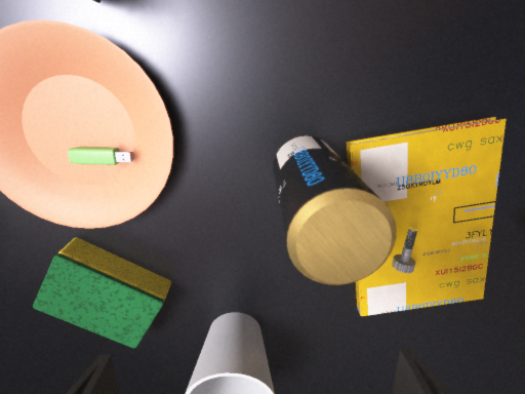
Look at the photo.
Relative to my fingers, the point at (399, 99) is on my right.
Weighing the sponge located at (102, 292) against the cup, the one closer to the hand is the cup.
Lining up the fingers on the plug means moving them 12 cm to the left and 3 cm up.
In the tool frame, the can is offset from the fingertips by 3 cm to the right, 3 cm up and 6 cm forward.
